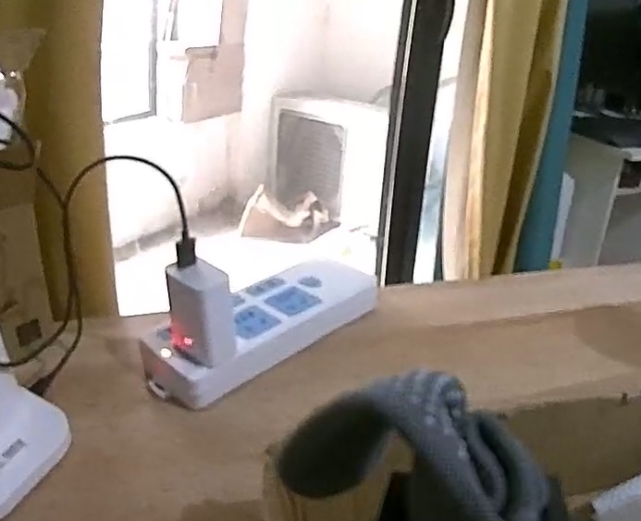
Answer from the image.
Which of point (28, 317) and point (401, 263) is the camera farther from?
point (401, 263)
What's the z-distance of point (599, 328) from the camera (metres)? Round it. Leave out the unit.
0.44
Give me the range from the camera to point (537, 305). Use metres. Round it. Leave out the unit.
0.48
How far are point (338, 87) and point (28, 317) from each other (metres)? Round it. Leave out the unit.
2.27
